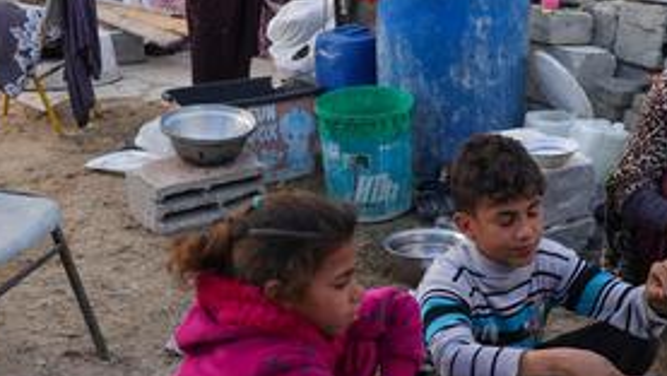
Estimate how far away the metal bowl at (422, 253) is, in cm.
448.8
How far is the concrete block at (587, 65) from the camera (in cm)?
598.0
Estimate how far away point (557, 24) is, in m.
6.08
